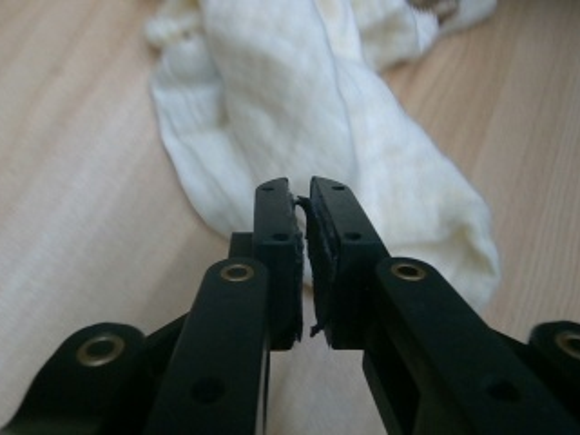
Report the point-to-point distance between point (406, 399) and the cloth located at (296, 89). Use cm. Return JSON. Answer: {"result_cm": 12.4}
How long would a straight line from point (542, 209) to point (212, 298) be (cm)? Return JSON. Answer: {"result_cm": 18.7}
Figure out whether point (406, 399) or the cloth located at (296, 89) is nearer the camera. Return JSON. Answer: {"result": "point (406, 399)"}
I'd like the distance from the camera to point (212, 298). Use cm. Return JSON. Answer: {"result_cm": 6.2}
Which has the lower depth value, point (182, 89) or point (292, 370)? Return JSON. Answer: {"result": "point (292, 370)"}
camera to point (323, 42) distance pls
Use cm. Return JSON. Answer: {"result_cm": 15.9}
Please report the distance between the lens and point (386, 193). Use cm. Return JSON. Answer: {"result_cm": 17.6}
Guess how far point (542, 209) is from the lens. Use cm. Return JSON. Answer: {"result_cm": 19.2}
